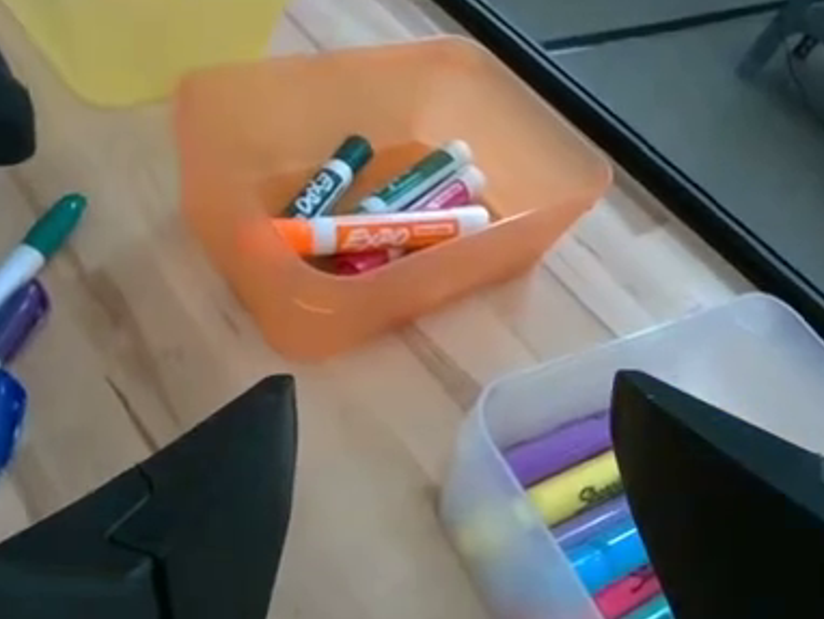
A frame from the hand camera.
<question>Is the hand placed to the right of the orange-and-white marker at <402, 229>? Write 1 for yes and 0 for no.</question>
<answer>1</answer>
<question>In the photo, does the translucent yellow bin at <106, 16> lie right or left of the orange-and-white marker at <402, 229>?</question>
<answer>Left.</answer>
<question>Someone wants to drag the orange-and-white marker at <402, 229> to the green marker at <48, 234>. Do they drag it right or left in the picture?</question>
<answer>Left.</answer>
<question>Looking at the frame, which way is the green marker at <48, 234> from the translucent yellow bin at <106, 16>, up or down?</question>
<answer>Down.</answer>
<question>Tell me whether the orange-and-white marker at <402, 229> needs to go down or up in the image to reach the translucent yellow bin at <106, 16>.</question>
<answer>Up.</answer>
